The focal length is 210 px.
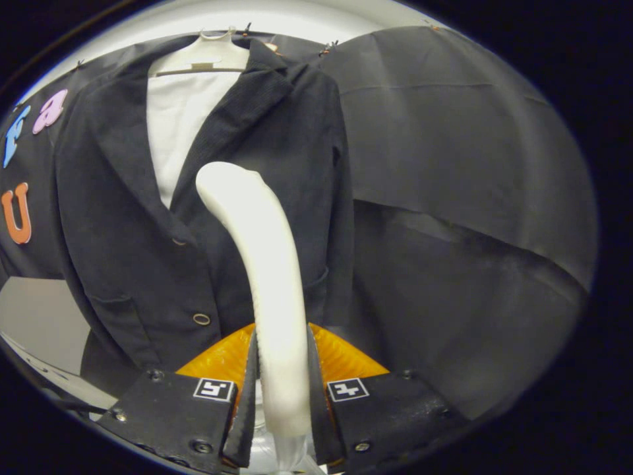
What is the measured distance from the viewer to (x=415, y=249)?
474 mm

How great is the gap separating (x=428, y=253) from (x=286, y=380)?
1.479ft

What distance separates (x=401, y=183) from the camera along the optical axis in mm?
460

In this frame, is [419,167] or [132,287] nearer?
[132,287]

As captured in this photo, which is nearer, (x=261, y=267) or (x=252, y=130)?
(x=261, y=267)

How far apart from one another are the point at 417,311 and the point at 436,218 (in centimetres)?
27.5

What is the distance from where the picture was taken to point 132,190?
0.134m

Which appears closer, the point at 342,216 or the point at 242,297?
the point at 242,297

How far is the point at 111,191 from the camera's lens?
0.130 meters

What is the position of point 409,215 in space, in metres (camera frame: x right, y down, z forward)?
(0.221, -0.060, 0.468)

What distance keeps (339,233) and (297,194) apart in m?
0.107

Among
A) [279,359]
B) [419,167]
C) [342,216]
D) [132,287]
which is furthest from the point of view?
[419,167]

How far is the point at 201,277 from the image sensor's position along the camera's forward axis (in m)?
0.212

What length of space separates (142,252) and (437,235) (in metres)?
0.518

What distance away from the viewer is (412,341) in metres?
0.500

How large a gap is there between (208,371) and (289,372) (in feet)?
0.146

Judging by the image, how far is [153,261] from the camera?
18.0cm

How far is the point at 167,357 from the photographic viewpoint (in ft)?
0.680

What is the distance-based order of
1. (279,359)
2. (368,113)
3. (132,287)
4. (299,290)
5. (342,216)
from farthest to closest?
(368,113)
(342,216)
(132,287)
(299,290)
(279,359)

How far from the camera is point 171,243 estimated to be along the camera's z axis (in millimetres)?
184

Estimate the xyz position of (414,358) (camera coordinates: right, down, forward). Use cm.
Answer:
(31.7, 41.2, 49.0)

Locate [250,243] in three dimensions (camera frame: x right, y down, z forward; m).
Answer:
(-0.036, 0.004, 0.115)

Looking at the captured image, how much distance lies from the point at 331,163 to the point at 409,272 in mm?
378
